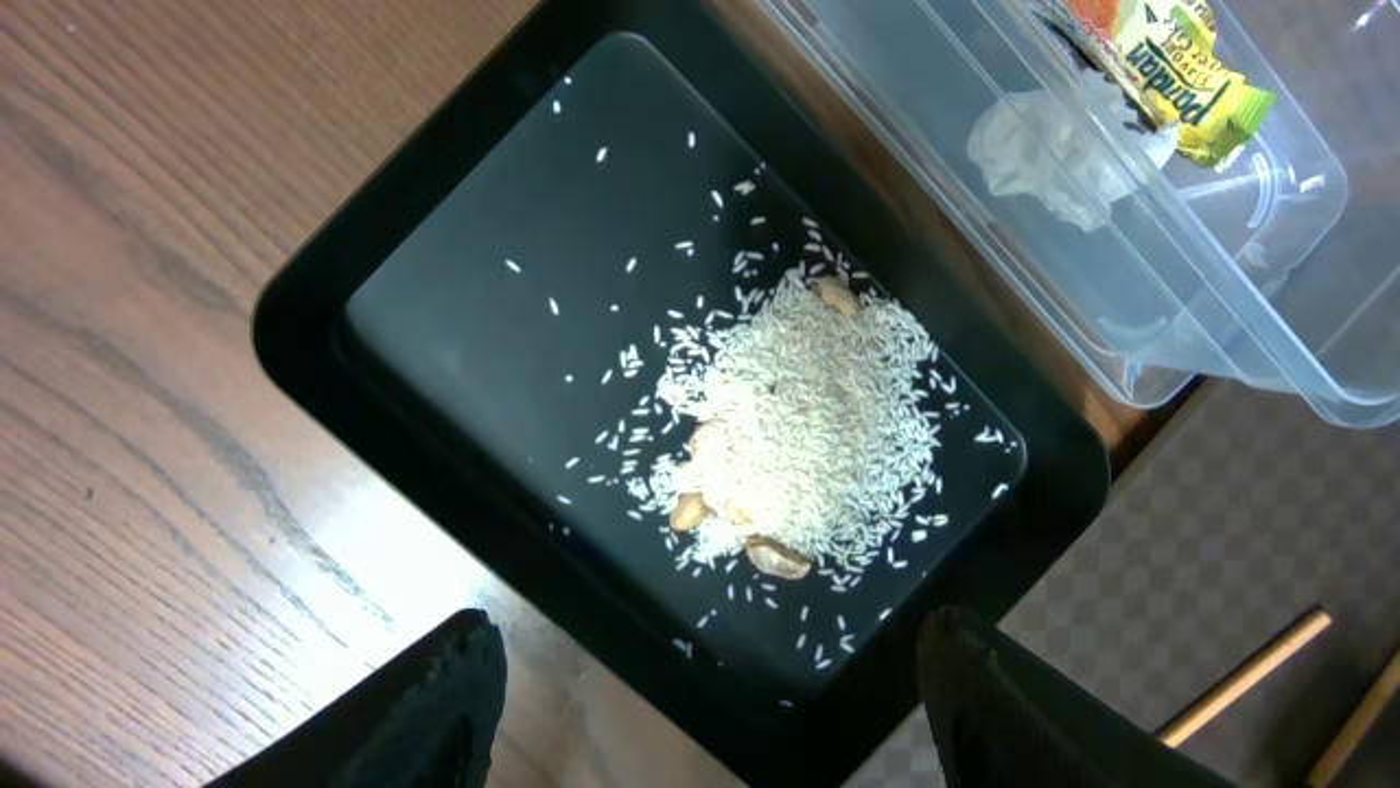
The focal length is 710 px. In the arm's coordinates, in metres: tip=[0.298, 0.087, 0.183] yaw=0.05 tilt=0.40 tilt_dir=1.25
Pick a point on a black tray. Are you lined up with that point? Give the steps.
Black tray: at (416, 342)
Spot straight below the gripper: (631, 437)
Offset right in the picture ≈ -0.081 m
Offset up in the picture ≈ 0.037 m
Picture right, in the arm's axes = (cos(yaw), sin(yaw)) = (cos(0.05), sin(0.05)) = (0.999, 0.050)
Picture up, in the arm's axes = (-sin(yaw), cos(yaw)) = (-0.050, 0.999)
Move = offset right × picture right + offset up × picture up = -0.081 × (0.999, 0.050) + 0.037 × (-0.050, 0.999) = (-0.083, 0.033) m
Goal = tip + move = (0.298, 0.087) + (-0.083, 0.033) = (0.215, 0.120) m
Length of the move = √((-0.083)² + 0.033²) = 0.089 m
Lined up (within 0.02 m)? 0.089 ≥ 0.02, so no
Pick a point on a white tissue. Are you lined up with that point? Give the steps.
White tissue: at (1042, 160)
Spot straight below the gripper: (631, 437)
Offset right in the picture ≈ 0.137 m
Offset up in the picture ≈ 0.102 m
Picture right, in the arm's axes = (cos(yaw), sin(yaw)) = (cos(0.05), sin(0.05)) = (0.999, 0.050)
Picture up, in the arm's axes = (-sin(yaw), cos(yaw)) = (-0.050, 0.999)
Move = offset right × picture right + offset up × picture up = 0.137 × (0.999, 0.050) + 0.102 × (-0.050, 0.999) = (0.132, 0.109) m
Goal = tip + move = (0.298, 0.087) + (0.132, 0.109) = (0.430, 0.196) m
Length of the move = √(0.132² + 0.109²) = 0.171 m
Lined up (within 0.02 m)? 0.171 ≥ 0.02, so no
